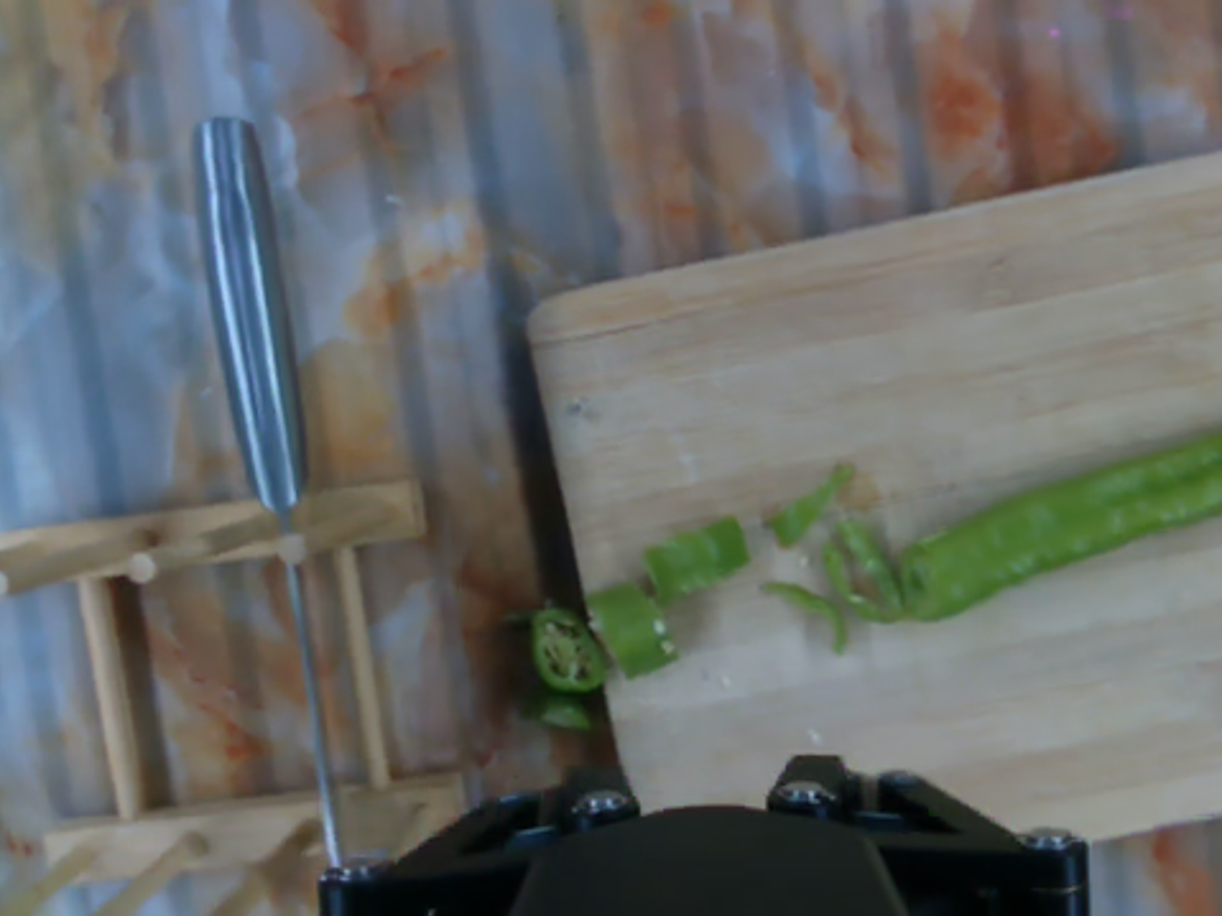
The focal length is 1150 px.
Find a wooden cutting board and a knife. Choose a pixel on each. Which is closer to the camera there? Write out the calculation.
Wooden cutting board: pixel (1039, 304), depth ≈ 42.0 cm
Knife: pixel (246, 281), depth ≈ 34.3 cm
Compare the depths: 34.3 < 42.0
Closer: knife
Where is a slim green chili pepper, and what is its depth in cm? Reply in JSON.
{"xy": [1113, 501], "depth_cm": 40.3}
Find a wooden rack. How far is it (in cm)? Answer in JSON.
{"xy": [118, 690], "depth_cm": 44.4}
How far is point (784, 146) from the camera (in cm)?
43.5
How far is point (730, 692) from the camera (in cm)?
42.9
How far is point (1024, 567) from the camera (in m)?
0.401
